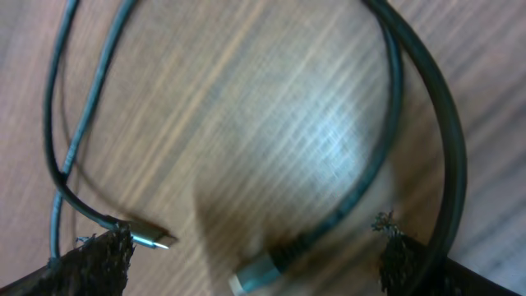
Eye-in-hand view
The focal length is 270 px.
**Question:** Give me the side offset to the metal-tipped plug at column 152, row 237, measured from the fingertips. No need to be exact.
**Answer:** 6cm to the left

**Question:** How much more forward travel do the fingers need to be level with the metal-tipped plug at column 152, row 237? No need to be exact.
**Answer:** 4cm

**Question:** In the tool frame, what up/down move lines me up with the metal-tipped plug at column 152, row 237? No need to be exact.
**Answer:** 3cm down

